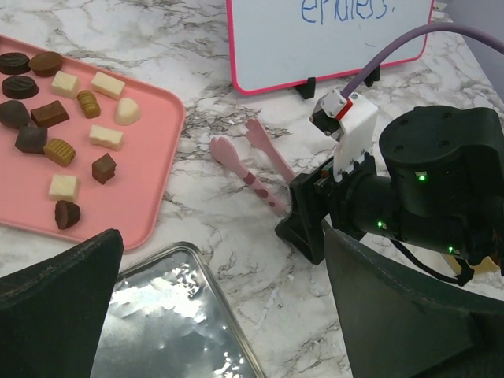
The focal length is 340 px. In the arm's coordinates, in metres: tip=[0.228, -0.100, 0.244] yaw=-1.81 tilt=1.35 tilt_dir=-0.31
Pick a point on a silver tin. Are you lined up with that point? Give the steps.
Silver tin: pixel (161, 323)
Going straight down, the gripper lands at: (160, 309)
Offset right in the picture ≈ 0.002 m
Offset up in the picture ≈ -0.014 m
Picture right, in the arm's axes = (cos(yaw), sin(yaw)) = (cos(-1.81), sin(-1.81)) = (-0.237, -0.972)
Picture up, in the arm's axes = (-sin(yaw), cos(yaw)) = (0.972, -0.237)
Move = offset right * picture right + offset up * picture up = 0.002 * (-0.237, -0.972) + (-0.014) * (0.972, -0.237) = (-0.014, 0.001) m
New position = tip + move = (0.228, -0.100) + (-0.014, 0.001) = (0.214, -0.099) m
Distance to move = sqrt((-0.014)^2 + 0.001^2) = 0.014 m
Lined up (within 0.02 m)? 0.014 < 0.02, so yes
